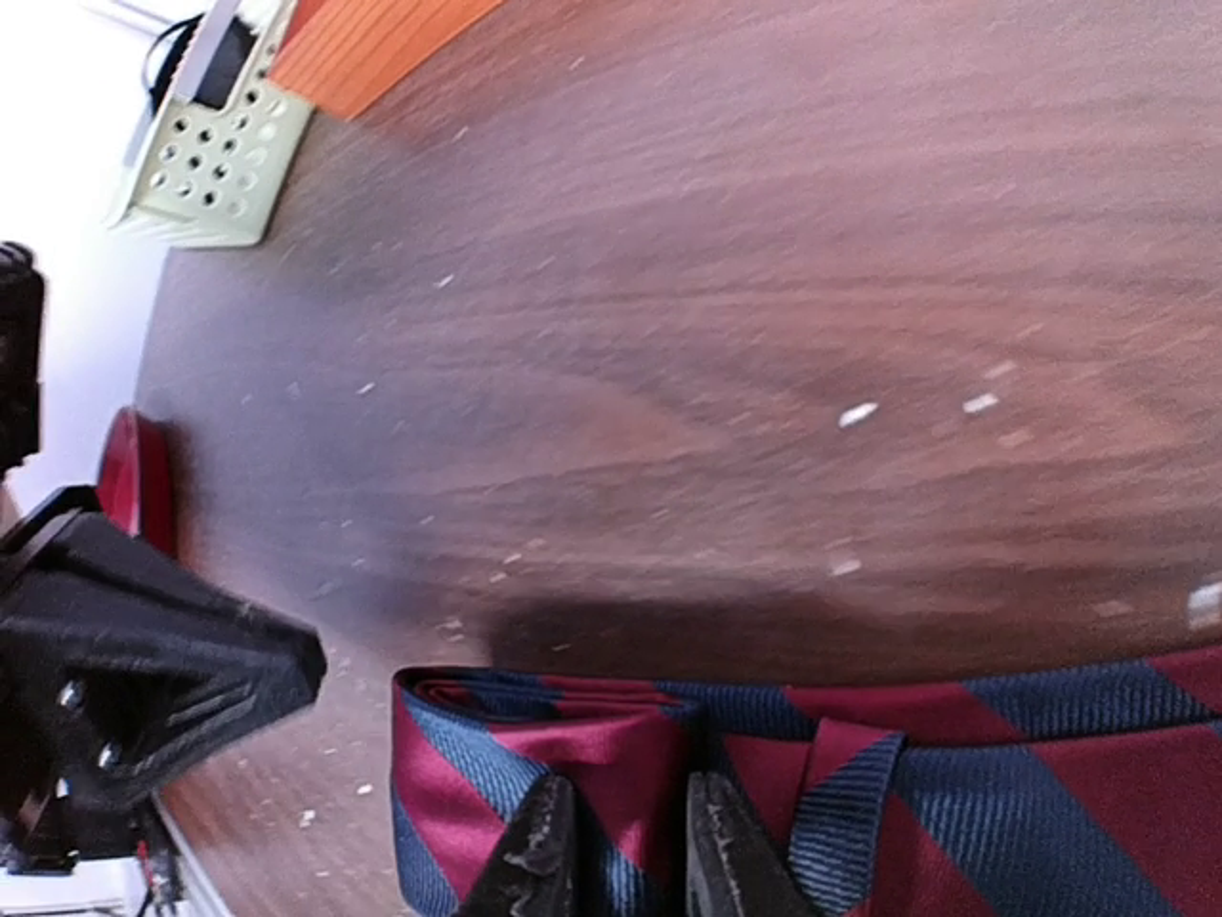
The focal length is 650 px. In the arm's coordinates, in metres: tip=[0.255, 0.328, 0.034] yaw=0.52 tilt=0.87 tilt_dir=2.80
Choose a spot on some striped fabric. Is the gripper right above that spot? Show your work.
Striped fabric: at (1037, 793)
Where the gripper would land: (629, 803)
Gap right in the picture ≈ 0.060 m
Gap up in the picture ≈ 0.002 m
Picture right, in the arm's axes = (cos(yaw), sin(yaw)) = (cos(0.52), sin(0.52)) = (0.868, 0.497)
Picture up, in the arm's axes = (-sin(yaw), cos(yaw)) = (-0.497, 0.868)
Move = gap right × picture right + gap up × picture up = 0.060 × (0.868, 0.497) + 0.002 × (-0.497, 0.868) = (0.051, 0.032) m
New position = tip + move = (0.255, 0.328) + (0.051, 0.032) = (0.306, 0.360) m
Length of the move = √(0.051² + 0.032²) = 0.060 m
Lined up (within 0.02 m)? 0.060 ≥ 0.02, so no
